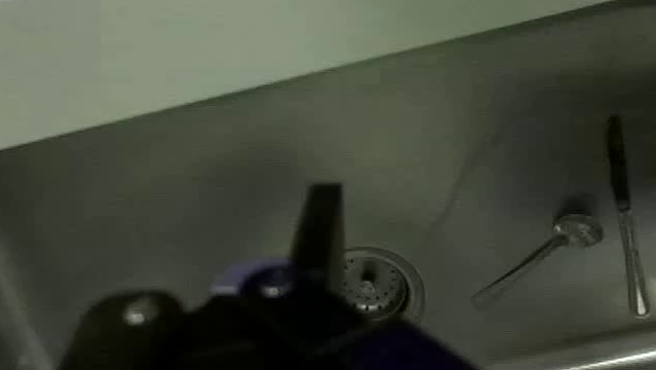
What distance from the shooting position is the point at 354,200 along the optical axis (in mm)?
701

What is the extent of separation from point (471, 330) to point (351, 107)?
0.880 feet

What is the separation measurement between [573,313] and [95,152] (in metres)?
0.478

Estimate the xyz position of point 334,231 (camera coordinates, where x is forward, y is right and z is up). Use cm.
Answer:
(13.8, 0.1, -0.8)

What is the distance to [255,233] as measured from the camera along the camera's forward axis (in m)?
0.728

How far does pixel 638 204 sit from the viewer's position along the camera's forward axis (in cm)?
67.4

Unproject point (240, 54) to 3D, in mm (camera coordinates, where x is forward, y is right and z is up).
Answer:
(496, -57, 85)

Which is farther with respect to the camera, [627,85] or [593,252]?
[593,252]

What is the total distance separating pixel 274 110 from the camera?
2.176 ft

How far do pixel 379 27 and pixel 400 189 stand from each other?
0.786 ft

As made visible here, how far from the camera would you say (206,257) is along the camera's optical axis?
0.746 metres

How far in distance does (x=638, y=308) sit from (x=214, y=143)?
435mm

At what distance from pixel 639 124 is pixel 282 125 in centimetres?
31.3

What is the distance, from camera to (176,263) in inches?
29.60

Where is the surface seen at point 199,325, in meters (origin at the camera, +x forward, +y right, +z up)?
(0.118, -0.019, -0.021)

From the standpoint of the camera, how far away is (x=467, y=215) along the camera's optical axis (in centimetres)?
69.8

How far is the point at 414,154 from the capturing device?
673mm

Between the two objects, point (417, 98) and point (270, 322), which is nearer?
point (270, 322)

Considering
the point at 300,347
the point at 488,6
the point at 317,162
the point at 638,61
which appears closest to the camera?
the point at 300,347

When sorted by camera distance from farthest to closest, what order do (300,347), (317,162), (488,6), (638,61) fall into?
(317,162) → (638,61) → (488,6) → (300,347)

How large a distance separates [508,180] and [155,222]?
33.1 cm

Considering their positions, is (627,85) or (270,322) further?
(627,85)

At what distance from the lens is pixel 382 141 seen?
26.33 inches
